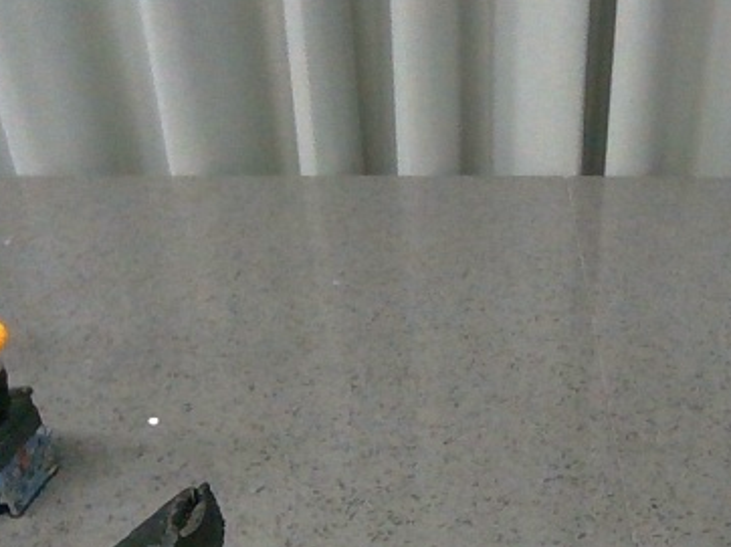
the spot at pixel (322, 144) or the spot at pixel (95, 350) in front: the spot at pixel (95, 350)
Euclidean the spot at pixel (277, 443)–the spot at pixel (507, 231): 269 millimetres
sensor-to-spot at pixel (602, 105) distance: 675 millimetres
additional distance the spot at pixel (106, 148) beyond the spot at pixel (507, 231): 188 millimetres
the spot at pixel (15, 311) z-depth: 504 millimetres
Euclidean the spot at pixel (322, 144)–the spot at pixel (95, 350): 307 millimetres
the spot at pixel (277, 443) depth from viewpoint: 372 millimetres
